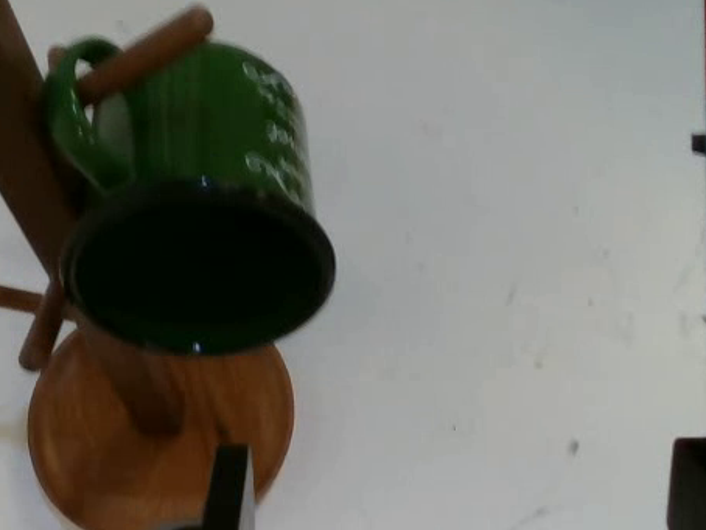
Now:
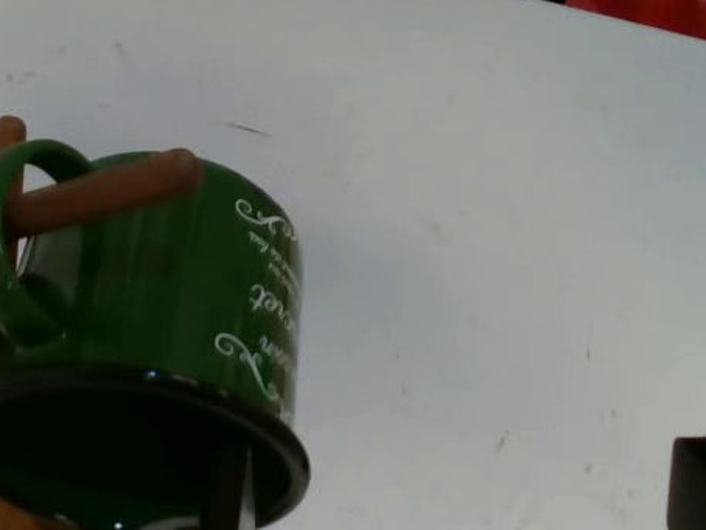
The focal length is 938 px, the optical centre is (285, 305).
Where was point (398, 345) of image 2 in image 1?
[409, 231]
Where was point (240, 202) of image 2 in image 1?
[245, 64]
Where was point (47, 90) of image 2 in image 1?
hidden
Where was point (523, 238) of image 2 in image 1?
[504, 123]
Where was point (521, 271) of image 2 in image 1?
[507, 150]
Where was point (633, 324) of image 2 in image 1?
[612, 177]
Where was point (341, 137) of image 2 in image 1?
[329, 66]
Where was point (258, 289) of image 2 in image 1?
[272, 127]
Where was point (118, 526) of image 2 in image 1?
[197, 347]
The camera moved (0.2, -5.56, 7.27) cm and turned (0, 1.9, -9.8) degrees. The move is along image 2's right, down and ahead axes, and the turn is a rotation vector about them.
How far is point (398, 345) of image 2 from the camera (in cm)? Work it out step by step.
Same point in image 1: (409, 231)
Lens distortion: small
Without the rotation = (409, 231) rotated by (0, -1.9, 9.8) degrees = (388, 251)
Shift in y = 251 − 345 = -94 px
Pixels from centre = 251 − 305 = -54 px
Depth = (focal length × move down − pixels from centre × move ahead) ÷ shift = (938 × (-5.56) − (-54) × 7.27) ÷ (-94) = (-5215.28 − (-392.58)) ÷ (-94) = -4822.7 ÷ (-94) = 51.3 cm
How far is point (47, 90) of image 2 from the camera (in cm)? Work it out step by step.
Same point in image 1: hidden, so can't triangulate
Depth ≈ 59.4 cm
